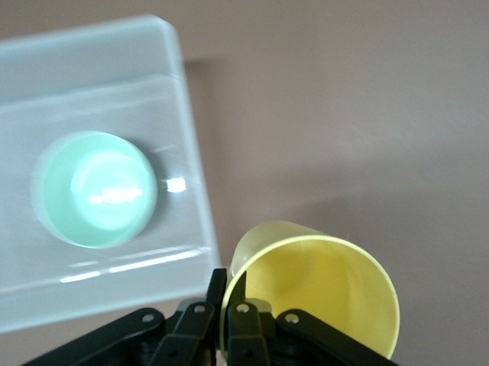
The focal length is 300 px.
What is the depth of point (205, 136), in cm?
34.8
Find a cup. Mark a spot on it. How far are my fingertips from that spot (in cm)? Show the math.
Where the fingertips would meet: at (228, 298), depth ~ 16.4 cm
Cup: at (298, 267), depth ~ 20.8 cm
Forward = object depth - fingertip depth = 20.8 - 16.4 = 4.4 cm
Right of the fingertips ~ 4.6 cm
Down from the fingertips ~ -0.5 cm
Distance = sqrt(forward**2 + right**2 + down**2) = sqrt(4.4**2 + 4.6**2 + (-0.5)**2) = 6.4 cm
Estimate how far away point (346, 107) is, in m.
0.357
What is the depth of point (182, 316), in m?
0.112
